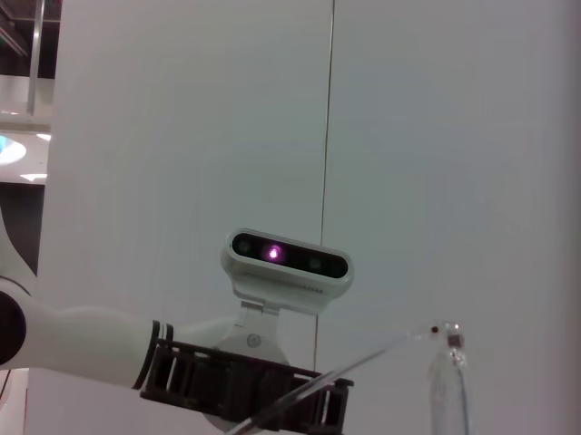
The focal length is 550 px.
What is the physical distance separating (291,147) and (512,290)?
0.375m

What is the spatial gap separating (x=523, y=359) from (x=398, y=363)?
17.9cm

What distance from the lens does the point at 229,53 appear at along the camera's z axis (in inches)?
30.79

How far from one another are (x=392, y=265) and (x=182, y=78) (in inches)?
15.61

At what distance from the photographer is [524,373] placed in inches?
30.67

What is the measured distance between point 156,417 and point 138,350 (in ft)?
1.144

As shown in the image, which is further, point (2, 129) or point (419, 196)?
point (2, 129)

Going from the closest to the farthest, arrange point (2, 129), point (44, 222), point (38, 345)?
point (38, 345) → point (44, 222) → point (2, 129)

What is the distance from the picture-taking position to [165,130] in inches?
30.25

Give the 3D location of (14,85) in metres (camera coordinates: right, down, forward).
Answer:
(-1.551, -0.735, 3.047)

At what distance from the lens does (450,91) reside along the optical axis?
2.631ft

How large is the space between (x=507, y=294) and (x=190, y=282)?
448mm

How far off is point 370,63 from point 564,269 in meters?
0.405

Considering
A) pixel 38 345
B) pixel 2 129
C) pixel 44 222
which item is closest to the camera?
pixel 38 345

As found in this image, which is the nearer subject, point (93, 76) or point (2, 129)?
point (93, 76)

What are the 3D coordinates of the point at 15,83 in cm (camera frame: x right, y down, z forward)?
(-154.0, -74.4, 304.6)

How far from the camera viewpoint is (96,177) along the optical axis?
29.75 inches

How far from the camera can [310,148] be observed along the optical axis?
781 mm

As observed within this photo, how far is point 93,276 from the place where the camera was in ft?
2.443

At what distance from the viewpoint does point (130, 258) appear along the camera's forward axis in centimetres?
75.0

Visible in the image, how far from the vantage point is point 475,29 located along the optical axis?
2.654 ft

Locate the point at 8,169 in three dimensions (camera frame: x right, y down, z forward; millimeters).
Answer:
(-1442, -251, 2780)
